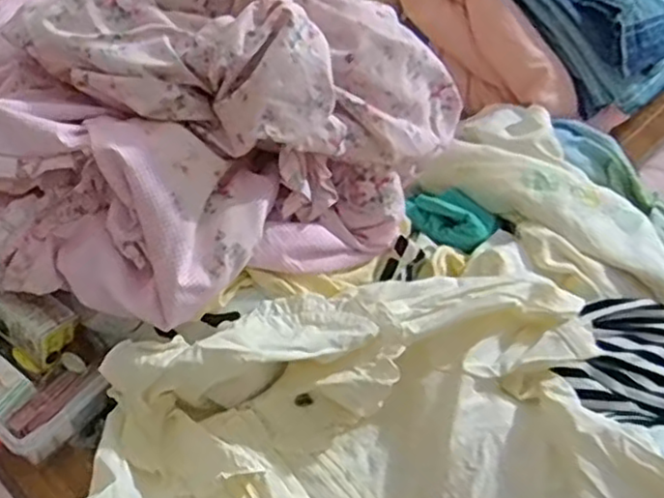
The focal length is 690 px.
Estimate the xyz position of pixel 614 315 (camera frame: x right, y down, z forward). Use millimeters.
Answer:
(279, 70, 746)

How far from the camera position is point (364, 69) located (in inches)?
24.93

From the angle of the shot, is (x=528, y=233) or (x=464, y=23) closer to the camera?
(x=528, y=233)

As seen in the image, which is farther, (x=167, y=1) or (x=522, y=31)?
(x=522, y=31)

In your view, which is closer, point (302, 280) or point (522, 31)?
point (302, 280)

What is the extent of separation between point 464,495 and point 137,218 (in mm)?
379

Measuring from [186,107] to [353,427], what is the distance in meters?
0.344

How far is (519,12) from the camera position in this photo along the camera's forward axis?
90.7cm

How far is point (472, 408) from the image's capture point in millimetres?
656

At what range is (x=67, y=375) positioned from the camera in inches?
27.08

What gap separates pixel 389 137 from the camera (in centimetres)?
65.6

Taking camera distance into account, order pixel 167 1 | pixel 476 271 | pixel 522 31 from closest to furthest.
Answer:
pixel 167 1, pixel 476 271, pixel 522 31

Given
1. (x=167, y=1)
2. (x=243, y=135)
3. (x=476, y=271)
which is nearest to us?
(x=243, y=135)

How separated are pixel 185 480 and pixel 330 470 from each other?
137mm

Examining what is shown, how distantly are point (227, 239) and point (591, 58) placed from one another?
21.53 inches

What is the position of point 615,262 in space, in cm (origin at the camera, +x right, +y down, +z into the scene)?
(29.1, 1.7, 78.1)

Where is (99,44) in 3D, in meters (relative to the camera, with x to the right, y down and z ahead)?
(-0.210, -0.183, 0.607)

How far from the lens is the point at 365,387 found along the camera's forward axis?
0.641 metres

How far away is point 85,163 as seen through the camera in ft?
1.969

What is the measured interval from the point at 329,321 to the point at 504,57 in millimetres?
449

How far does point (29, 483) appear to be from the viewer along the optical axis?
2.086ft

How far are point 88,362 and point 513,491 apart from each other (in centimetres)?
42.7

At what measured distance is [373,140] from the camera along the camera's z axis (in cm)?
65.2
